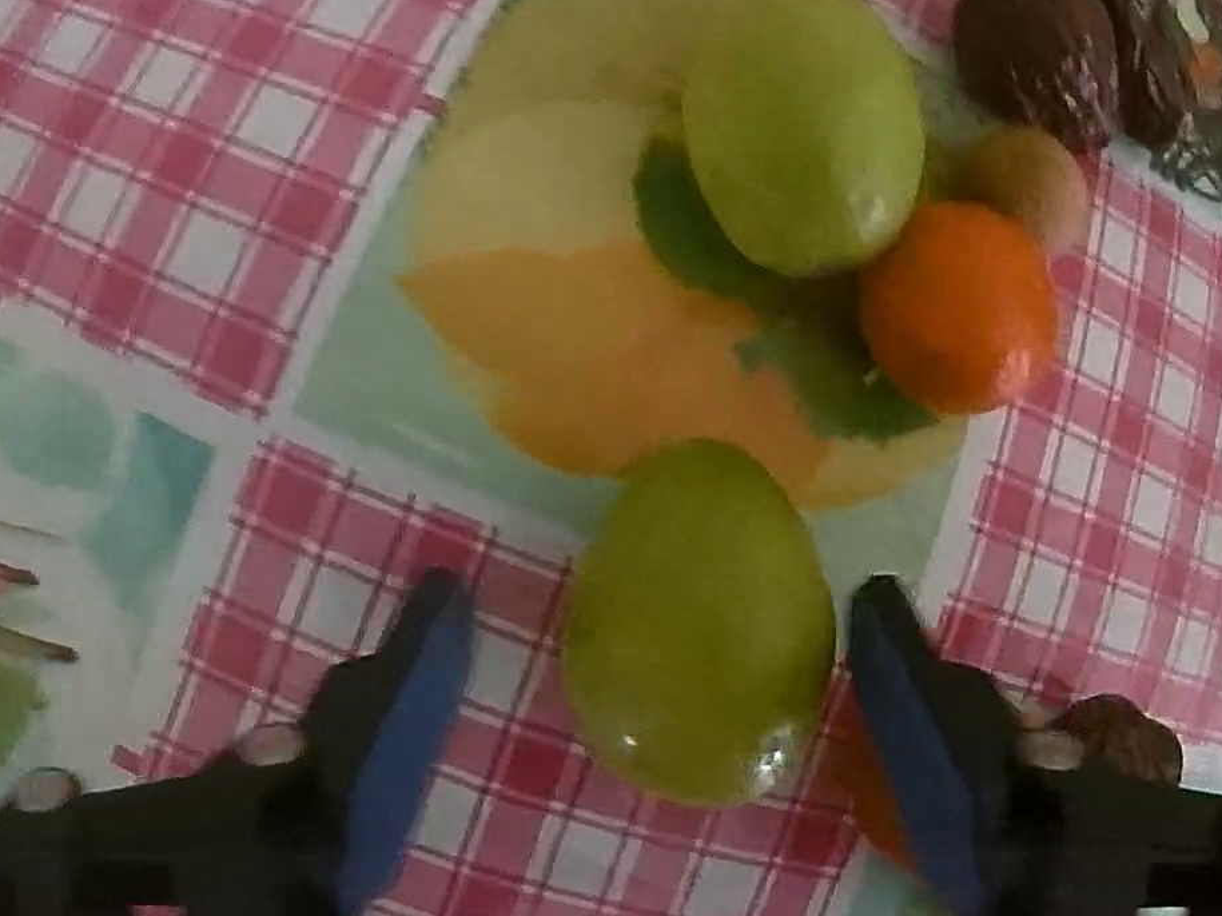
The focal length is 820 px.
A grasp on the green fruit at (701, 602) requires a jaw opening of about 3.8 cm.
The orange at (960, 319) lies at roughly 12.3 cm from the camera.
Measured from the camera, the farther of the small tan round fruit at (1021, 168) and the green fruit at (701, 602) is the small tan round fruit.
